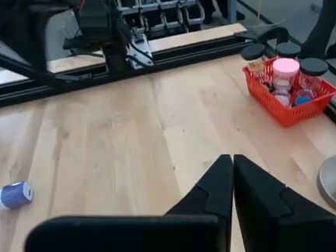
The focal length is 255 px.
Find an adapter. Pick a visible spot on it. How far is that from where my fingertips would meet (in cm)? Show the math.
Where the fingertips would meet: pixel (231, 165), depth ≈ 10.9 cm
Adapter: pixel (14, 194), depth ≈ 36.3 cm
Ahead = object depth - fingertip depth = 36.3 - 10.9 = 25.4 cm
Right of the fingertips ≈ -28.8 cm
Down from the fingertips ≈ 8.5 cm
Total distance = √(ahead² + right² + down²) = √(25.4² + (-28.8)² + 8.5²) = 39.3 cm
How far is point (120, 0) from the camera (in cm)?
200.7
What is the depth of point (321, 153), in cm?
41.4
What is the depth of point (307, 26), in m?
2.57
